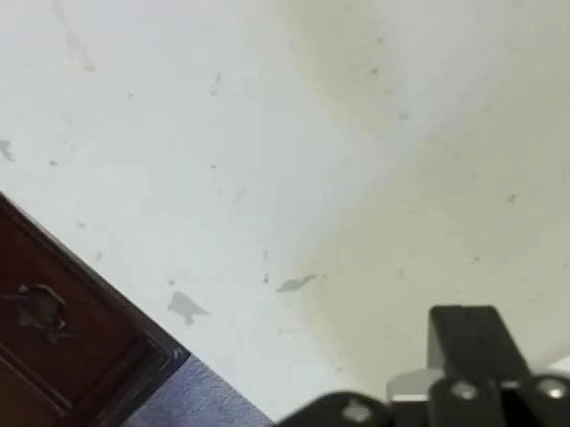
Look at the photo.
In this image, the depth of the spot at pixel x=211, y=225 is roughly 0.213 metres.
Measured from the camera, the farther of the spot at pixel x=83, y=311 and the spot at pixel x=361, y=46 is the spot at pixel x=83, y=311.
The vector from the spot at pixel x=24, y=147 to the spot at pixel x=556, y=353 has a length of 0.156 metres.
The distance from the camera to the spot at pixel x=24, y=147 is 0.223 metres.
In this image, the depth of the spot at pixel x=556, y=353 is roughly 0.195 metres.
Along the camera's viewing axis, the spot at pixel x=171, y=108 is 0.202 metres out.
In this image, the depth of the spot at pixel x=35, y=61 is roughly 0.210 metres.
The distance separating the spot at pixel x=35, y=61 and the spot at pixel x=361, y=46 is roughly 0.089 metres.
